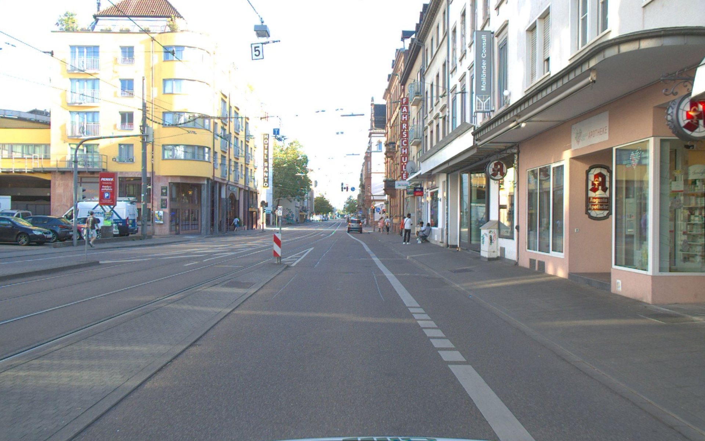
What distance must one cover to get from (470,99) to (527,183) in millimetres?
8743

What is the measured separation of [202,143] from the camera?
173 feet

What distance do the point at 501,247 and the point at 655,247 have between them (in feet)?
33.7

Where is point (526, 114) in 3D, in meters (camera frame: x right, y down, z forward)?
(3.57, -2.06, 12.56)

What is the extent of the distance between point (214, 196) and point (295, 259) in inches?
1501

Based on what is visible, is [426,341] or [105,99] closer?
[426,341]

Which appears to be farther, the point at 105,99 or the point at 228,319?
the point at 105,99

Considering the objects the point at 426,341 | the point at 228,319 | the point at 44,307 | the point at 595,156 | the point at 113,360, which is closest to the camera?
the point at 113,360

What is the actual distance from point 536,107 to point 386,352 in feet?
24.4

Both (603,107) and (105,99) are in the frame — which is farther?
(105,99)

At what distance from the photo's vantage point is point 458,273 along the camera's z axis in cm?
1672

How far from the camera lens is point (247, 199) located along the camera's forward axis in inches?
3008

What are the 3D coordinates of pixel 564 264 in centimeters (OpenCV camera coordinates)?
(493, 107, 1421)

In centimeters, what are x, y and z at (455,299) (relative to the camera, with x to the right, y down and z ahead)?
(189, 153, 1153)

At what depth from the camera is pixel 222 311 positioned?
31.6 feet

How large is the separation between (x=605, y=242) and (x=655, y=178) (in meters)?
3.95

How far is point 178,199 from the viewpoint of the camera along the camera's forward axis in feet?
182

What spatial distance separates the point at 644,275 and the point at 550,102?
11.1 feet

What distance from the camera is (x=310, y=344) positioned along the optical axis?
726 centimetres

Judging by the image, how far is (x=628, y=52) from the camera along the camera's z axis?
324 inches

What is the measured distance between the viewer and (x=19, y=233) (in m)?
30.5

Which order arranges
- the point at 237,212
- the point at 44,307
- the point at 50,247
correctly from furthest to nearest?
the point at 237,212 → the point at 50,247 → the point at 44,307

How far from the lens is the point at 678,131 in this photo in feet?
25.0
